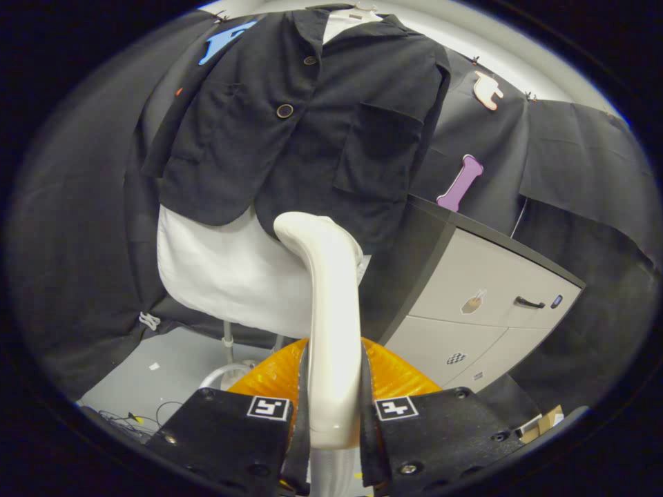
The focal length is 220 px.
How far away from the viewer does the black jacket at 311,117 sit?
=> 24.1 centimetres.
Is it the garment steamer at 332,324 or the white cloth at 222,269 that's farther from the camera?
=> The white cloth.
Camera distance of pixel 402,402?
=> 6.0 centimetres.
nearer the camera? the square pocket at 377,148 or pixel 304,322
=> The square pocket at 377,148.
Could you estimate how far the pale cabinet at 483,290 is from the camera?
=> 26.7 centimetres.
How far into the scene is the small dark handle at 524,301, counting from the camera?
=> 27.0 centimetres.
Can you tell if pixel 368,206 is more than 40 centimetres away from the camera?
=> No.
